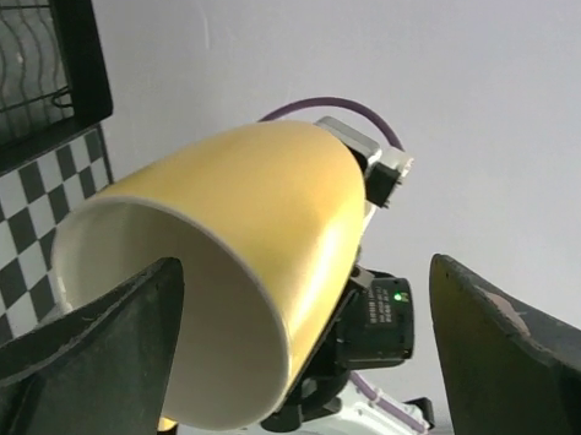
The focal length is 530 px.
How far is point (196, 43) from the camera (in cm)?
73.6
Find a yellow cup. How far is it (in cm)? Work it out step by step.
Location: (245, 206)
Edges: (146, 166), (314, 344)
Apparent span = √((314 - 146)² + (344 - 166)²) = 245 px
Actual span ≈ 7.1 cm
Depth = focal length × actual span / apparent span = 530 × 7.1 / 245 = 15.4 cm
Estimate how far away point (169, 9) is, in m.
0.72
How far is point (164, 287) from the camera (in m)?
0.13
